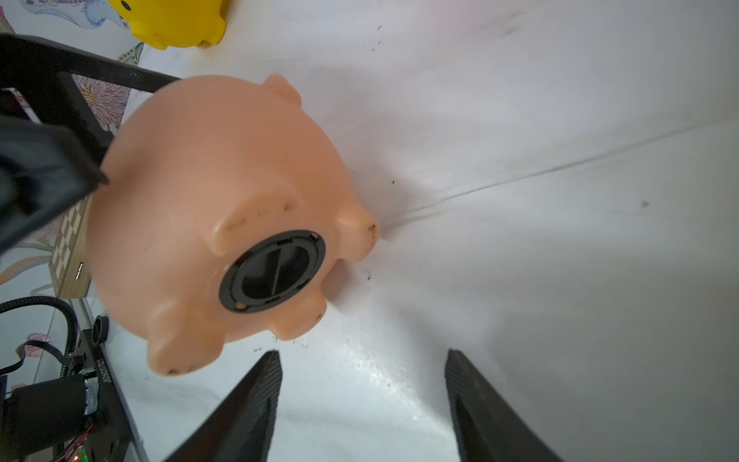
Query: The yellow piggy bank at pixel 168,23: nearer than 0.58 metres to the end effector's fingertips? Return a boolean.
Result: True
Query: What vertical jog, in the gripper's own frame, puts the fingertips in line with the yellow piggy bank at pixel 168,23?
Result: Up by 0.135 metres
